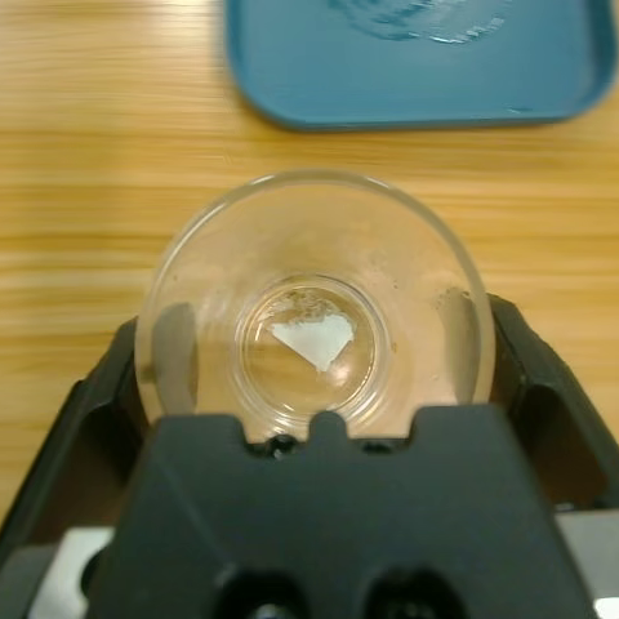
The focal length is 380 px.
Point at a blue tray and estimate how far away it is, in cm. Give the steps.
Location: (315, 63)
Edges: (231, 65), (617, 65)
Apparent span = 617 − 231 = 386 px
Physical span ≈ 16.6 cm
Depth = focal length × physical span ÷ apparent span = 380 × 16.6 ÷ 386 = 16.3 cm
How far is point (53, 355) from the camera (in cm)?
15.2
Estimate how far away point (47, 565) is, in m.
0.051
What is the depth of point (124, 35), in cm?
15.9
